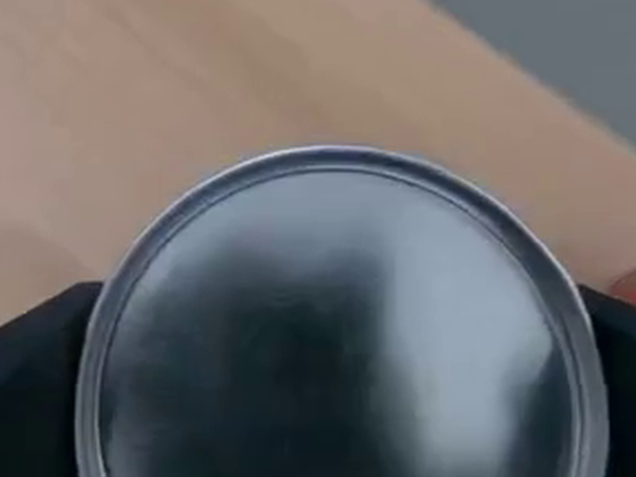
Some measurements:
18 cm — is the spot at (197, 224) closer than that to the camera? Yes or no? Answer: yes
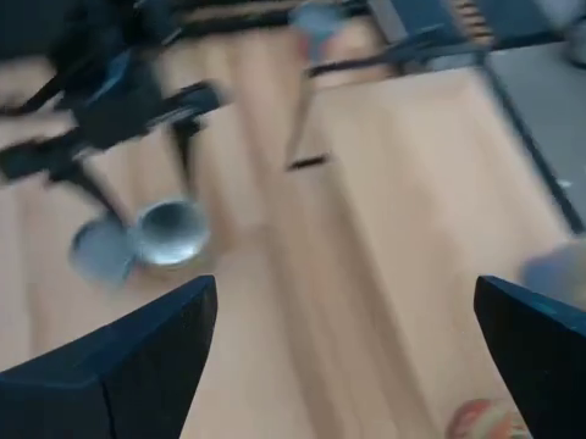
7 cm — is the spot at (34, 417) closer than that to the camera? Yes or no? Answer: yes
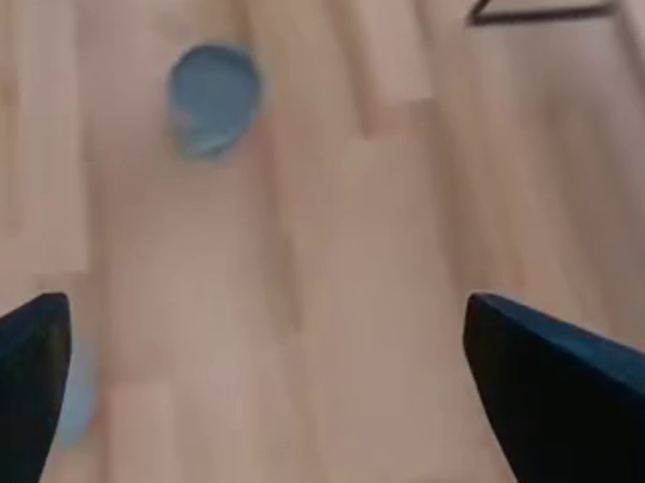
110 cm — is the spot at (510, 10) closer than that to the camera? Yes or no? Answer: yes
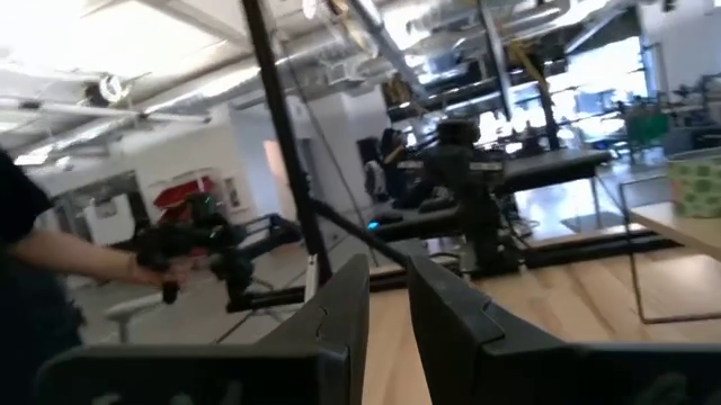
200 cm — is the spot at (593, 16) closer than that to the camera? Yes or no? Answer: no
